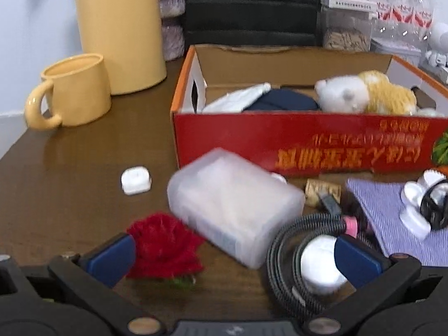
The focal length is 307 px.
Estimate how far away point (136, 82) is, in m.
0.45
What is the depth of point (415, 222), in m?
0.21
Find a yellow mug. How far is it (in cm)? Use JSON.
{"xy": [74, 92], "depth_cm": 34.8}
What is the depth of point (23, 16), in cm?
60.0
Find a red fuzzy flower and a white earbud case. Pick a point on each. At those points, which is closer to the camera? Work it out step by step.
Red fuzzy flower: at (165, 246), depth ≈ 18.4 cm
White earbud case: at (136, 180), depth ≈ 26.6 cm
Comparison: 18.4 < 26.6
Closer: red fuzzy flower
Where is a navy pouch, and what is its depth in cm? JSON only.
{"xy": [280, 102], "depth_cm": 35.1}
